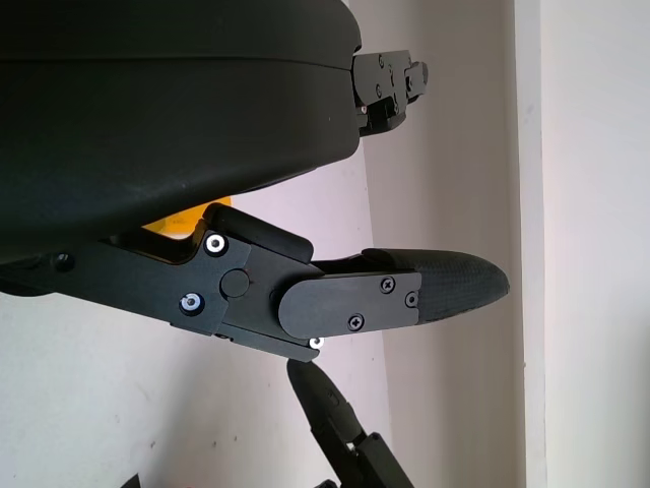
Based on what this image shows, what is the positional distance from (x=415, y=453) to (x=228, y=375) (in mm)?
491

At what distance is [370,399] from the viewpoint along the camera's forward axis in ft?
1.78

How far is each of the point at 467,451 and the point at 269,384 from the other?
0.45 metres

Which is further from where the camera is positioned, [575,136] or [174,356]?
[575,136]

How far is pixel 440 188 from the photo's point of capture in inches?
21.58

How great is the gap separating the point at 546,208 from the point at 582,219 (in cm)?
4.5

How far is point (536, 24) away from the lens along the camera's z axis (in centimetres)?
44.9

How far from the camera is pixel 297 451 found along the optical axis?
355 millimetres

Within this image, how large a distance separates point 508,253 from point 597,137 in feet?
0.57

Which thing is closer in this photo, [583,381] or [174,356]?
[174,356]

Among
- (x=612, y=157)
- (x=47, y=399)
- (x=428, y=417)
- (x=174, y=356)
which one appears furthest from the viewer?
(x=428, y=417)

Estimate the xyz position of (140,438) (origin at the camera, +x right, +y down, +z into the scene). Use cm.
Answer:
(-9.6, 10.3, 20.5)

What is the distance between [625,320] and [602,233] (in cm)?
12.2

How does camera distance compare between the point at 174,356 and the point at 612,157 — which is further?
the point at 612,157

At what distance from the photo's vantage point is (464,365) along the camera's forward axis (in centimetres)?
58.3

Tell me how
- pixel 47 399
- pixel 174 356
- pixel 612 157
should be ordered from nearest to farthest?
pixel 47 399 < pixel 174 356 < pixel 612 157

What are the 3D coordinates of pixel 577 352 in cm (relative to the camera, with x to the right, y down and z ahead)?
(34.2, 15.1, 53.5)

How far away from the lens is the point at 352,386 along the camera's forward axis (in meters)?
0.48

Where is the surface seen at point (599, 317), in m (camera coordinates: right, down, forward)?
(0.362, 0.102, 0.519)

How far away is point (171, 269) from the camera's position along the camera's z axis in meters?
0.08

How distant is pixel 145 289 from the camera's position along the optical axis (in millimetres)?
76

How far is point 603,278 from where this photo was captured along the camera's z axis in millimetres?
508

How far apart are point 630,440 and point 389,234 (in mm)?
434
